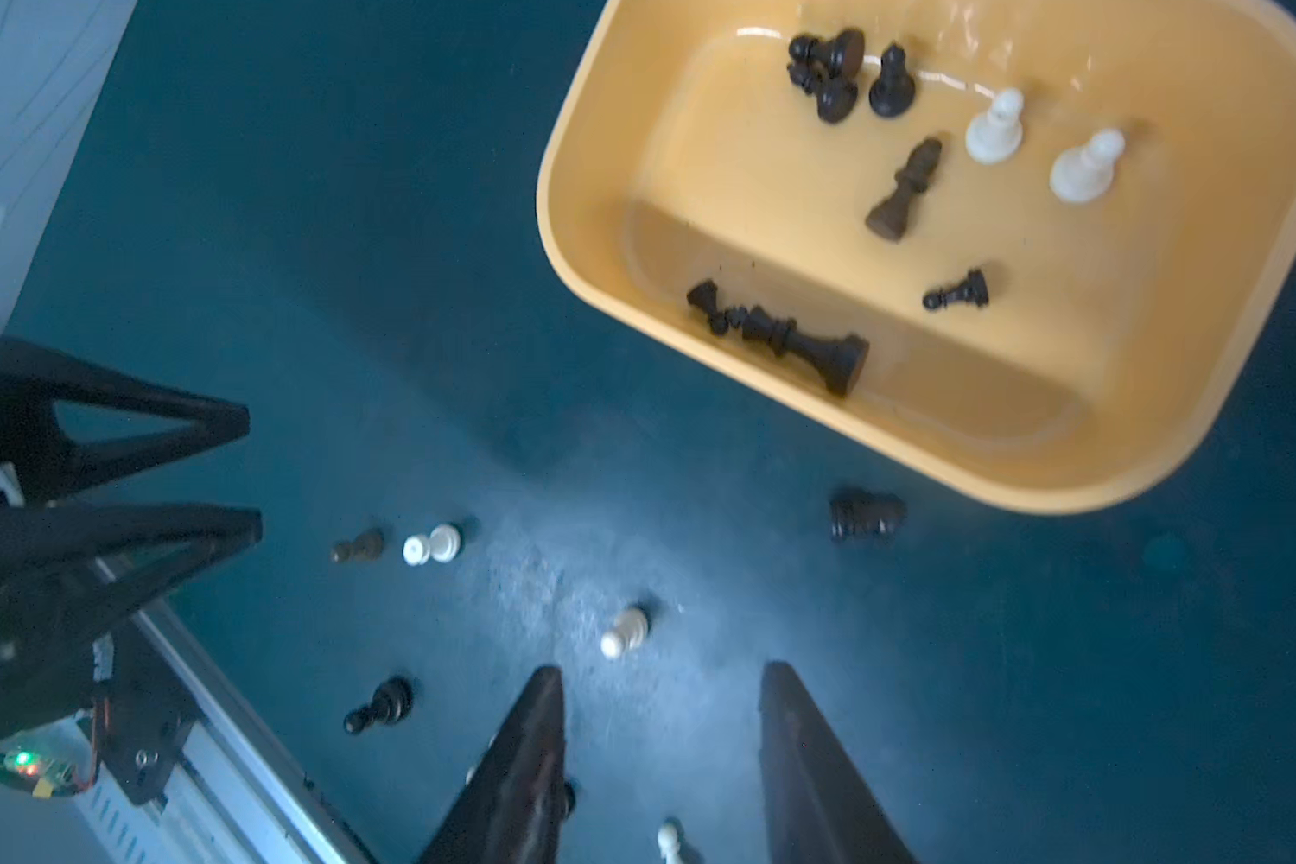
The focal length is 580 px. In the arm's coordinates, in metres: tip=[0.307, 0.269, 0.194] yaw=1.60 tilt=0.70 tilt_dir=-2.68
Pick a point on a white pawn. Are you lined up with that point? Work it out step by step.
White pawn: pixel (625, 632)
Spot straight below the gripper: (776, 558)
Gap right in the image ≈ -0.069 m
Gap up in the image ≈ -0.033 m
Image right, in the arm's axes = (cos(yaw), sin(yaw)) = (cos(1.60), sin(1.60)) = (-0.029, 1.000)
Image up, in the arm's axes = (-sin(yaw), cos(yaw)) = (-1.000, -0.029)
Move = gap right * image right + gap up * image up = -0.069 * (-0.029, 1.000) + (-0.033) * (-1.000, -0.029) = (0.035, -0.068) m
Goal = tip + move = (0.307, 0.269) + (0.035, -0.068) = (0.342, 0.201) m
Length of the move = sqrt(0.035^2 + (-0.068)^2) = 0.076 m
Lined up (within 0.02 m)? 0.076 >= 0.02, so no
